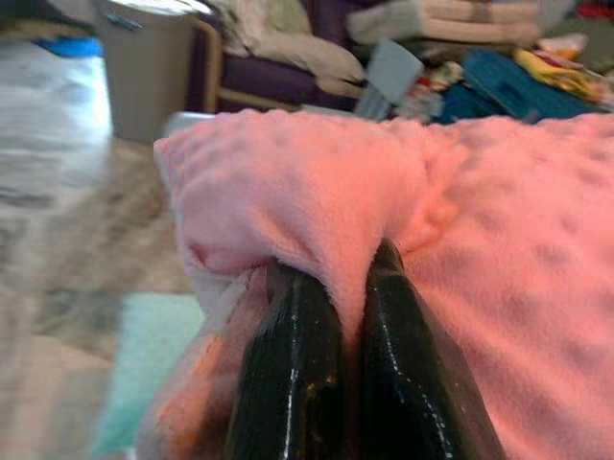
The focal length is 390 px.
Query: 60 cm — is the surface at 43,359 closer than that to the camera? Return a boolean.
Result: false
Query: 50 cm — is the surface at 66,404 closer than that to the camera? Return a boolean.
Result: false
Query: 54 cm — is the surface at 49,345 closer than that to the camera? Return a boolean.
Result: false
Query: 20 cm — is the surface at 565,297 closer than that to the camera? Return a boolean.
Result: true
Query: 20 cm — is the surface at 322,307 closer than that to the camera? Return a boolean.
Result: true
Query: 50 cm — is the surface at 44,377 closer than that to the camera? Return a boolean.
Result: false
